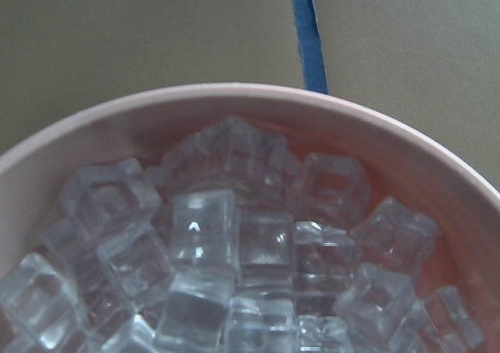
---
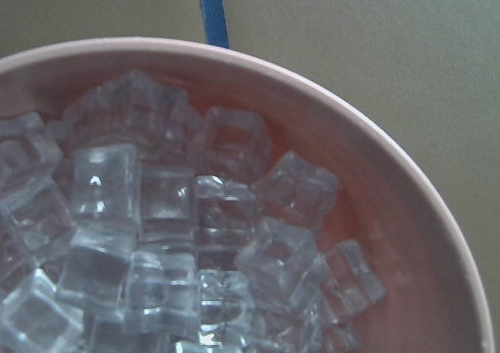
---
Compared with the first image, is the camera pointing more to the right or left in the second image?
right
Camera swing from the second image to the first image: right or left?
left
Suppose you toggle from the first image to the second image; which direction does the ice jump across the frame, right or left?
left
